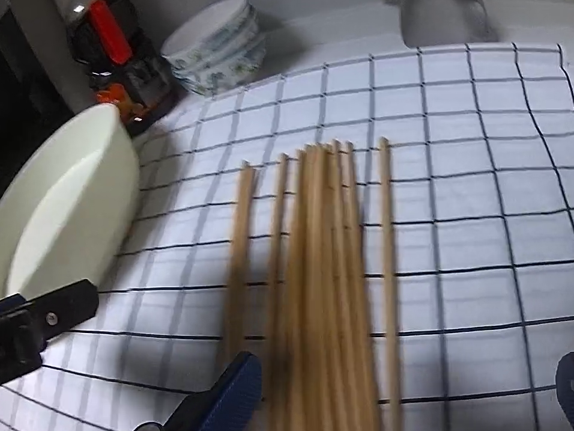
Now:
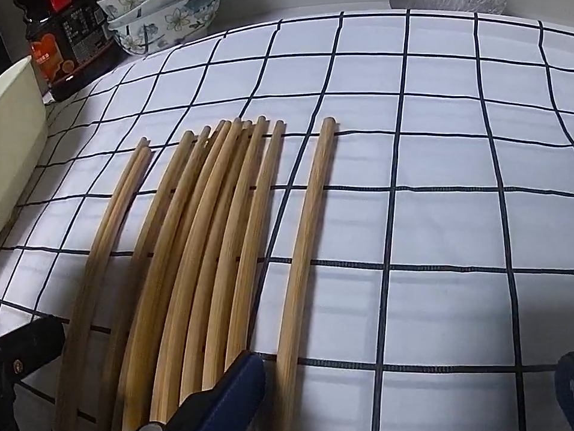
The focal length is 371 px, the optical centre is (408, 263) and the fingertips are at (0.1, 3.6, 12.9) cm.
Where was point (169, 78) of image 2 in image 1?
[248, 114]
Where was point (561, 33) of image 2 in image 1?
[530, 51]
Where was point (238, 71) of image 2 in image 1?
[304, 106]
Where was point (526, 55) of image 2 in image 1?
[506, 72]
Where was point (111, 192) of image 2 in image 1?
[233, 200]
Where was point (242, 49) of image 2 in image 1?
[301, 89]
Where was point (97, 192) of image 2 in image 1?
[217, 201]
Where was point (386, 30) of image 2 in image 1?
[406, 66]
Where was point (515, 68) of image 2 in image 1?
[499, 83]
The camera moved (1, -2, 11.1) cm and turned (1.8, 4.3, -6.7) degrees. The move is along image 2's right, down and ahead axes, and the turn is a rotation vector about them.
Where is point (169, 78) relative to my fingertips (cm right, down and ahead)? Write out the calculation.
Same point in image 1: (248, 114)
Lens distortion: too large to triangulate
Depth ≈ 20.8 cm
Right of the camera ≈ -17.8 cm
Down from the camera ≈ -13.7 cm
From the fingertips = (right, down, depth) - fingertips = (-17.8, -13.7, 20.8) - (0.1, 3.6, 12.9) = (-17.9, -17.3, 7.9) cm
Would the fingertips close on that exact spot? no
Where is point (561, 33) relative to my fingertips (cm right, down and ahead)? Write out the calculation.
Same point in image 1: (530, 51)
Lens distortion: too large to triangulate
Depth ≈ 21.2 cm
Right of the camera ≈ 10.9 cm
Down from the camera ≈ -16.4 cm
From the fingertips = (right, down, depth) - fingertips = (10.9, -16.4, 21.2) - (0.1, 3.6, 12.9) = (10.8, -20.0, 8.3) cm
Would the fingertips close on that exact spot? no
